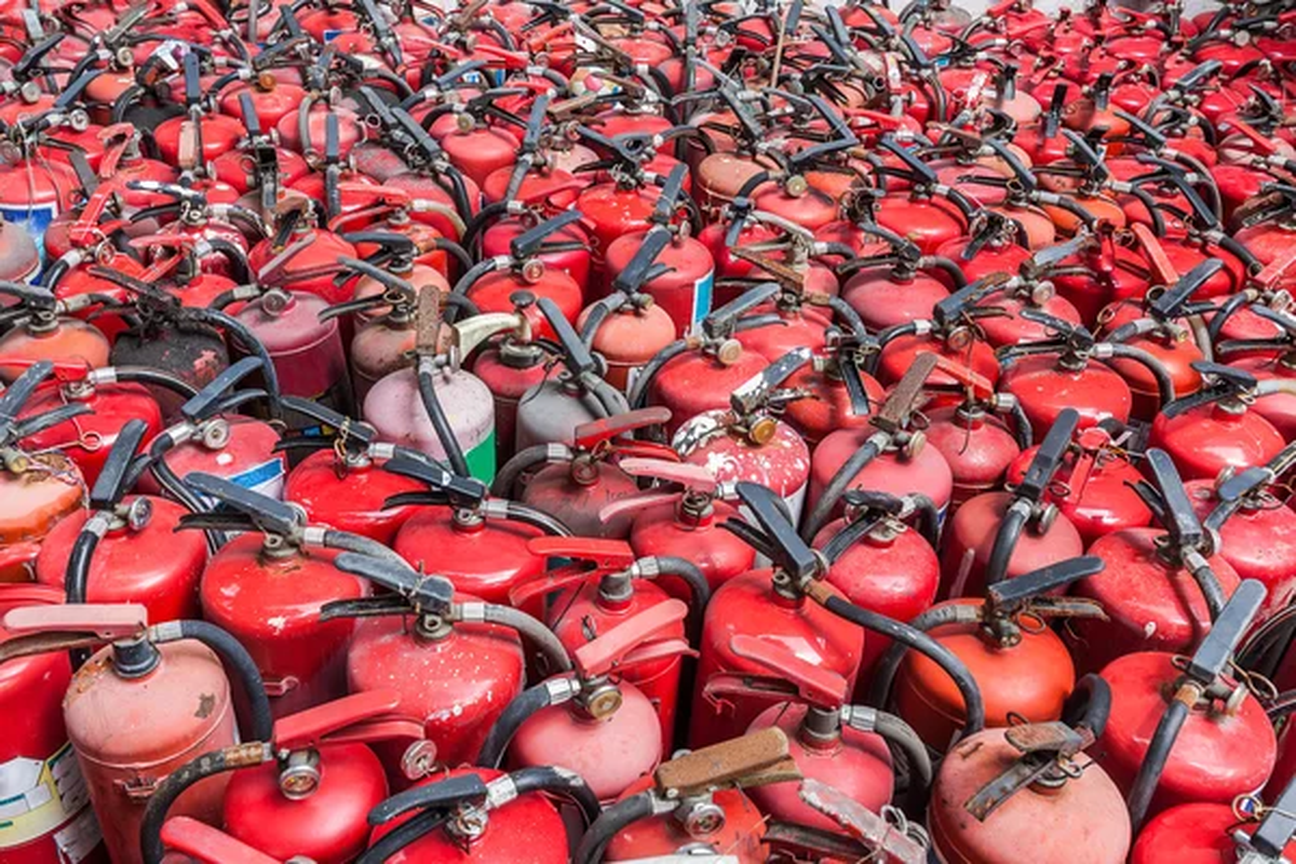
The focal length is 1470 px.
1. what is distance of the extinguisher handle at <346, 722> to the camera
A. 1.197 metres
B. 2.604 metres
A
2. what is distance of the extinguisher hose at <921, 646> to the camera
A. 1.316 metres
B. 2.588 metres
A
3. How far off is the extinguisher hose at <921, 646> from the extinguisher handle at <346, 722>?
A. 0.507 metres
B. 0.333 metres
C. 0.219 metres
A
